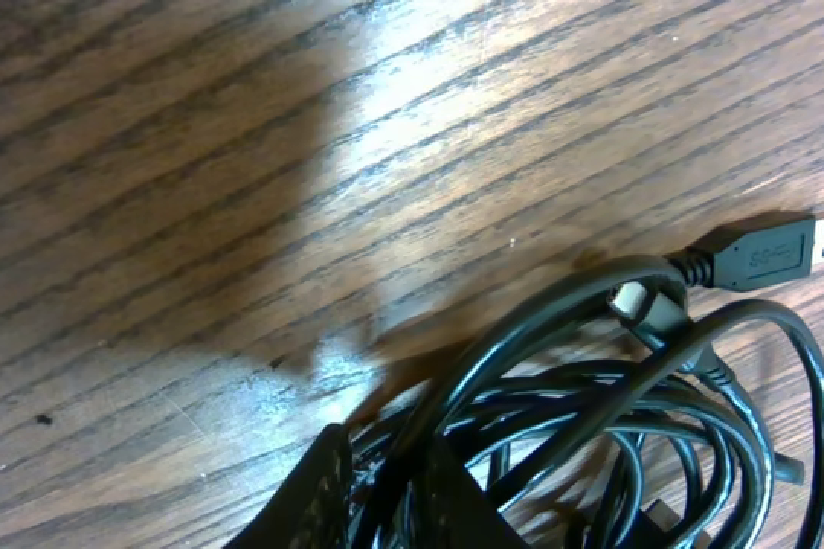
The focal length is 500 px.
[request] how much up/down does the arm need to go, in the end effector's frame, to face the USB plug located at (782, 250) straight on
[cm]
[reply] up by 2.4cm
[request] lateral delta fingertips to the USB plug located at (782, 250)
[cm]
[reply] right by 9.9cm
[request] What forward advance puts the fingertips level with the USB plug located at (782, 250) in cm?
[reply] 4.1cm
